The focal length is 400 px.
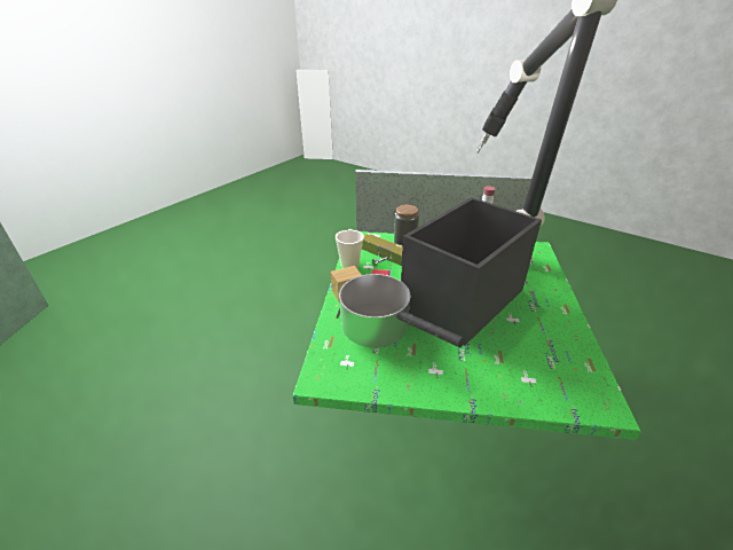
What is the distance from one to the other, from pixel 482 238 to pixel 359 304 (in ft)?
1.304

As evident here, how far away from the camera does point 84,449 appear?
159.4 centimetres

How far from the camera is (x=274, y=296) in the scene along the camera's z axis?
7.885 feet

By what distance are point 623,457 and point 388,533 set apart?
955 mm

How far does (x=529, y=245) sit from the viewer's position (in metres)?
1.014

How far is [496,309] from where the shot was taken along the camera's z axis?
102.2cm

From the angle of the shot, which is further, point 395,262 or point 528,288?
point 395,262

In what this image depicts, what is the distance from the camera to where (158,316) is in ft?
7.393

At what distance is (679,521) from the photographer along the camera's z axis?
1366mm

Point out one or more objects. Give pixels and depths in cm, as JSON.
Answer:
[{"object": "cup", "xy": [349, 250], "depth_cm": 116.8}, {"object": "jar", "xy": [404, 221], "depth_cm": 123.5}, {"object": "pot", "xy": [381, 303], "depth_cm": 107.5}]

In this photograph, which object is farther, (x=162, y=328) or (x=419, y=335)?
(x=162, y=328)

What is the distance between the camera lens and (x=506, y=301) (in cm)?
106.0

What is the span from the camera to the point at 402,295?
3.320 ft

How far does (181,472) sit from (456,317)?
1.253 m

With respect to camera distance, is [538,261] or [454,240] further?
[538,261]

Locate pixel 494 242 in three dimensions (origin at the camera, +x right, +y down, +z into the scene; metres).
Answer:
(0.354, -0.090, 1.116)

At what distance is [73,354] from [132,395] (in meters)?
0.486

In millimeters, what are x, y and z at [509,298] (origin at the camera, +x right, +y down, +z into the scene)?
(376, 62, 1063)
